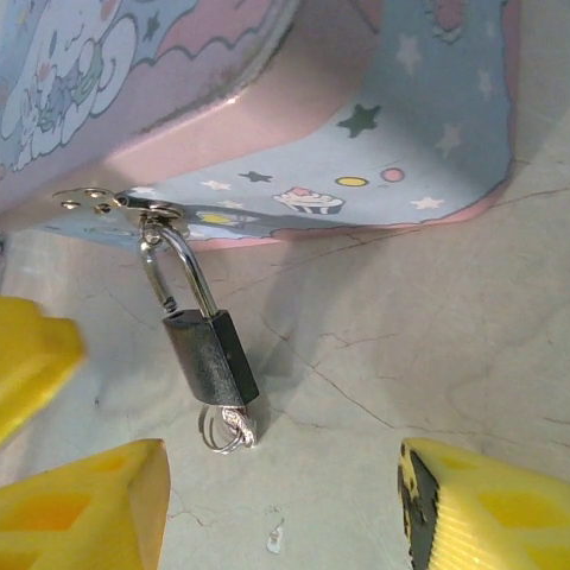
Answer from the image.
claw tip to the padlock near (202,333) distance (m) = 0.05
